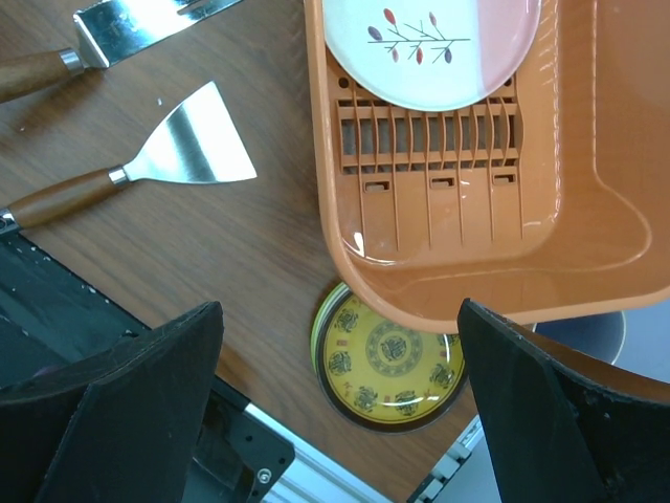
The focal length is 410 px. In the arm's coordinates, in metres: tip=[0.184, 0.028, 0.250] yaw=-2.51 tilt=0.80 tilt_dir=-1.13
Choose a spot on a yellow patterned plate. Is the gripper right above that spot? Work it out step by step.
Yellow patterned plate: pixel (389, 376)
Where the gripper would land: (293, 253)
Error right in the image ≈ 0.089 m
Error up in the image ≈ -0.117 m
Image right, in the arm's axes = (cos(yaw), sin(yaw)) = (cos(-2.51), sin(-2.51)) = (-0.807, -0.590)
Image up, in the arm's axes = (-sin(yaw), cos(yaw)) = (0.590, -0.807)
Move = error right × image right + error up × image up = 0.089 × (-0.807, -0.590) + (-0.117) × (0.590, -0.807) = (-0.141, 0.042) m
Target = tip + move = (0.184, 0.028) + (-0.141, 0.042) = (0.043, 0.070) m
Length of the move = √((-0.141)² + 0.042²) = 0.147 m
Lined up (within 0.02 m)? 0.147 ≥ 0.02, so no
